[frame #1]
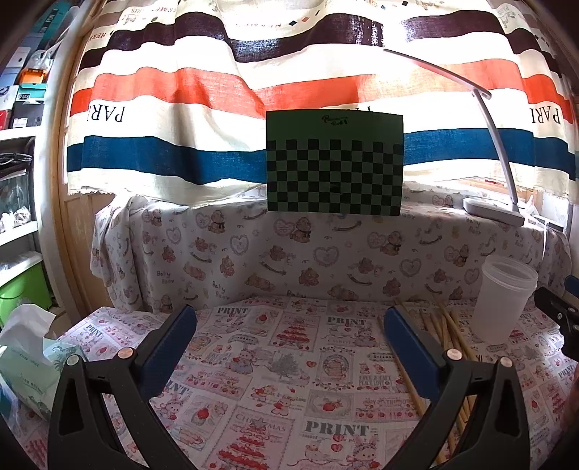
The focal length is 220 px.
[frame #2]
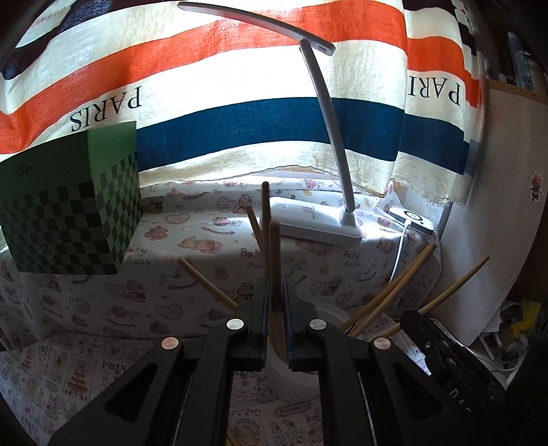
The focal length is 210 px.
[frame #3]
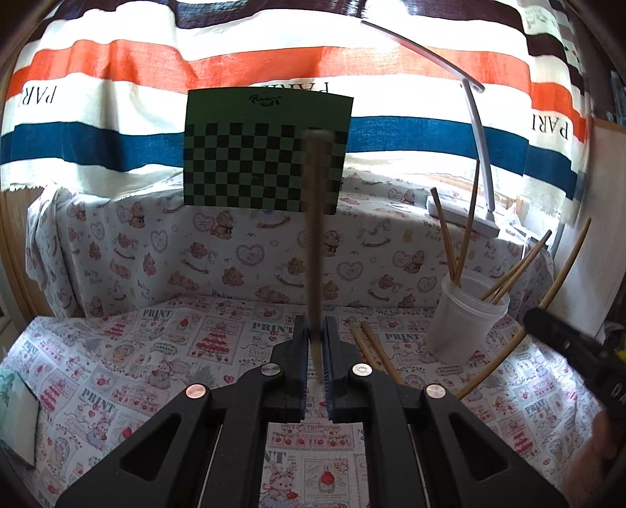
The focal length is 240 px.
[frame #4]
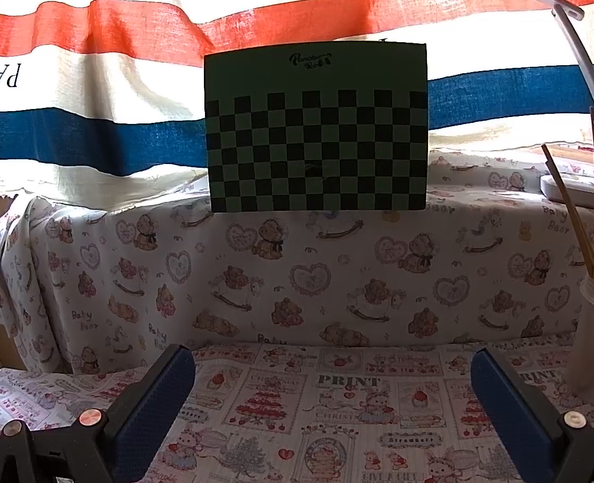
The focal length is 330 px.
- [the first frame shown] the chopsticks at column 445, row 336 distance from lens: 22.4 centimetres
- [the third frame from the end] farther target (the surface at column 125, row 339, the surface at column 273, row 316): The surface at column 125, row 339
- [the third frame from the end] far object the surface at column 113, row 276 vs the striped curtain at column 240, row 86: The striped curtain at column 240, row 86
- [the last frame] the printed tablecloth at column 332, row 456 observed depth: 18.6 centimetres
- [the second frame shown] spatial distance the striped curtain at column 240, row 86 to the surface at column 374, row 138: 18.0 centimetres
